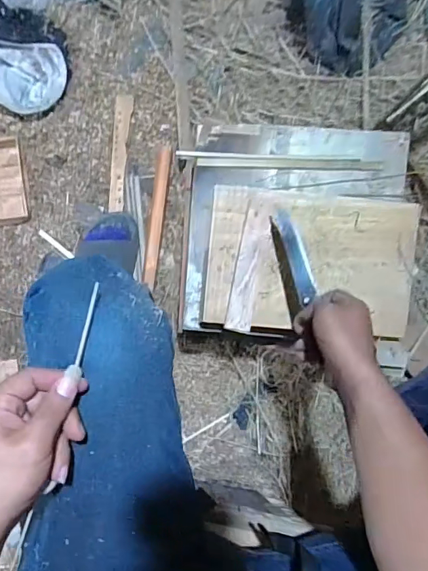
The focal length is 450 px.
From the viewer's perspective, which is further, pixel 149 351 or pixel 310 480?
pixel 310 480

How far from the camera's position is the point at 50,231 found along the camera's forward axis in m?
0.91

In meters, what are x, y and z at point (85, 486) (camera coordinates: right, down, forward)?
(-0.113, 0.179, 0.367)

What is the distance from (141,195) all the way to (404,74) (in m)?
0.53

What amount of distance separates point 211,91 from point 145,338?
682 millimetres

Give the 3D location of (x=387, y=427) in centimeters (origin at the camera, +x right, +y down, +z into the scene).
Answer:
(15.4, 13.5, 44.9)

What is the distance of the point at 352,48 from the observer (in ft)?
3.19

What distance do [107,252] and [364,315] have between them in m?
0.52

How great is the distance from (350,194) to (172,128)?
373mm

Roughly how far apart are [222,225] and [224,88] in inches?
15.18

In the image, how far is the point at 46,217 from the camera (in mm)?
910

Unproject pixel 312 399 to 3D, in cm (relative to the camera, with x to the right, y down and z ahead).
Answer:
(17.1, 21.5, 86.3)

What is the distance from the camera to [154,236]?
2.977 feet

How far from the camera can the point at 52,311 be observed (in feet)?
1.23

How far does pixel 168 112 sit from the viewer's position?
0.94 m

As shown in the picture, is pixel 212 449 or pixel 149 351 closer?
pixel 149 351

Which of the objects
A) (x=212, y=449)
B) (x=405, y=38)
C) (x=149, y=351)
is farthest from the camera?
(x=405, y=38)

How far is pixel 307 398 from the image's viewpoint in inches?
33.90

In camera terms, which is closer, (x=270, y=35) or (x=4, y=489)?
(x=4, y=489)

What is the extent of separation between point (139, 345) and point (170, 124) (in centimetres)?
66.3

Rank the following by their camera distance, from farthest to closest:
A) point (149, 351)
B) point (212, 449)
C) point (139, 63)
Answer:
point (139, 63) → point (212, 449) → point (149, 351)

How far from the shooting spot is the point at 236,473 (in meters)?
0.83

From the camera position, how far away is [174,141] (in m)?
0.93
